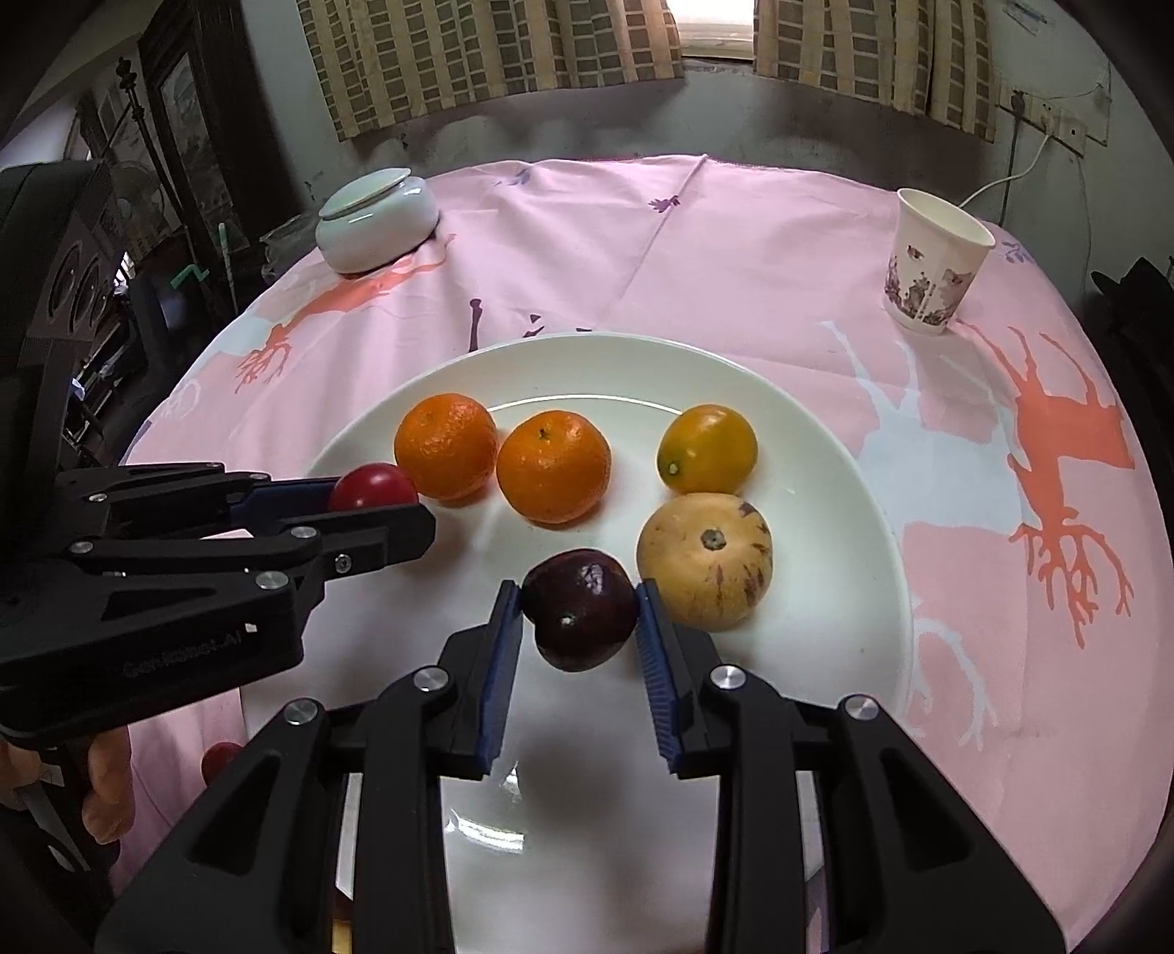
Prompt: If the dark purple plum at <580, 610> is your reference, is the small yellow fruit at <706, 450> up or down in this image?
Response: up

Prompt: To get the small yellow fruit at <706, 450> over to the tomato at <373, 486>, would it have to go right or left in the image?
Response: left

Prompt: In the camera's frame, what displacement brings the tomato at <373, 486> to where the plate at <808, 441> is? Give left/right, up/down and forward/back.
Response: right: 15.6 cm, up: 1.7 cm, forward: 2.7 cm

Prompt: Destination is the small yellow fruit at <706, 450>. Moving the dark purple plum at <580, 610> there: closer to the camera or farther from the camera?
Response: farther

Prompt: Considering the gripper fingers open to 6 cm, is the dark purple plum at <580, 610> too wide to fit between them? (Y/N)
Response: N

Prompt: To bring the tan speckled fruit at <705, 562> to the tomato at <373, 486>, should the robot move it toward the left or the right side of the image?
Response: left

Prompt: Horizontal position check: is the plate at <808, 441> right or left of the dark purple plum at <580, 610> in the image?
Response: right

